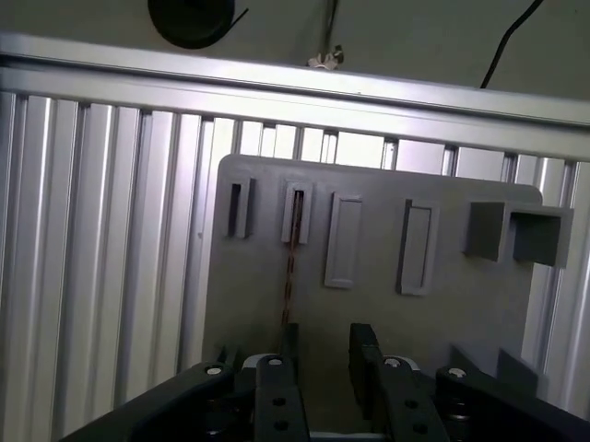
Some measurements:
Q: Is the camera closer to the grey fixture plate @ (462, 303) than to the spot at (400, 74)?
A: yes
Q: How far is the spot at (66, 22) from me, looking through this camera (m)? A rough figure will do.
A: Roughly 1.03 m.
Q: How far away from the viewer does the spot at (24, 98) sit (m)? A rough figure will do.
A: Estimated at 0.23 m.
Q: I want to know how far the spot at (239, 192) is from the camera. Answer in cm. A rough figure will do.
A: Around 21 cm.
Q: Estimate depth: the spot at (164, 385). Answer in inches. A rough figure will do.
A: Approximately 4 in.
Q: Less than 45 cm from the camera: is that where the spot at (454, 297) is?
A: yes
